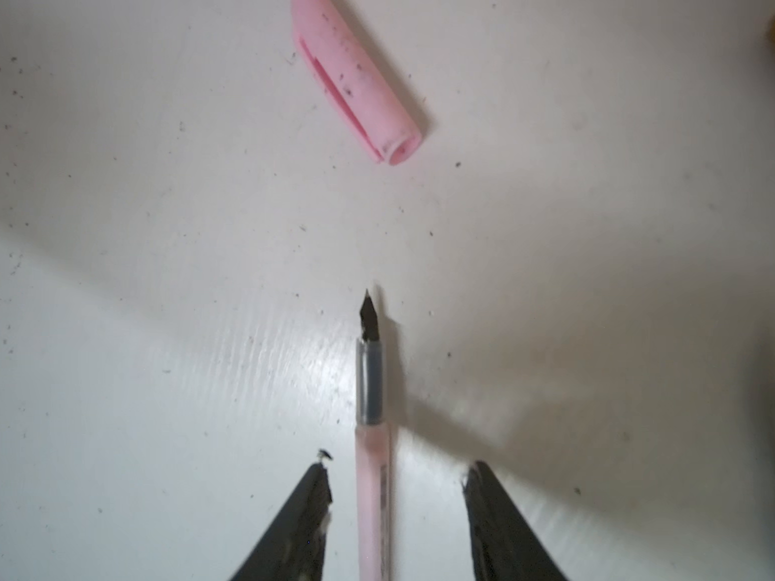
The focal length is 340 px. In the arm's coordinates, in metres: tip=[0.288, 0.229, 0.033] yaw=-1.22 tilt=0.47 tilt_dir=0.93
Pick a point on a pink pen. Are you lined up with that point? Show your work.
Pink pen: pixel (373, 494)
Going straight down, the gripper lands at: (412, 437)
Offset right in the image ~ -0.014 m
Offset up in the image ~ -0.021 m
Image right, in the arm's axes = (cos(yaw), sin(yaw)) = (cos(-1.22), sin(-1.22)) = (0.344, -0.939)
Image up, in the arm's axes = (-sin(yaw), cos(yaw)) = (0.939, 0.344)
Move = offset right * image right + offset up * image up = -0.014 * (0.344, -0.939) + (-0.021) * (0.939, 0.344) = (-0.025, 0.006) m
Goal = tip + move = (0.288, 0.229) + (-0.025, 0.006) = (0.263, 0.235) m
Length of the move = sqrt((-0.025)**2 + 0.006**2) = 0.026 m
Lined up (within 0.02 m)? 0.026 >= 0.02, so no
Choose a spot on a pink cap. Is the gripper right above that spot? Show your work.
Pink cap: pixel (362, 83)
Going straight down, the gripper lands at: (412, 437)
Offset right in the image ~ -0.012 m
Offset up in the image ~ 0.107 m
Image right, in the arm's axes = (cos(yaw), sin(yaw)) = (cos(-1.22), sin(-1.22)) = (0.344, -0.939)
Image up, in the arm's axes = (-sin(yaw), cos(yaw)) = (0.939, 0.344)
Move = offset right * image right + offset up * image up = -0.012 * (0.344, -0.939) + 0.107 * (0.939, 0.344) = (0.096, 0.048) m
Goal = tip + move = (0.288, 0.229) + (0.096, 0.048) = (0.384, 0.277) m
Length of the move = sqrt(0.096**2 + 0.048**2) = 0.107 m
Lined up (within 0.02 m)? 0.107 >= 0.02, so no
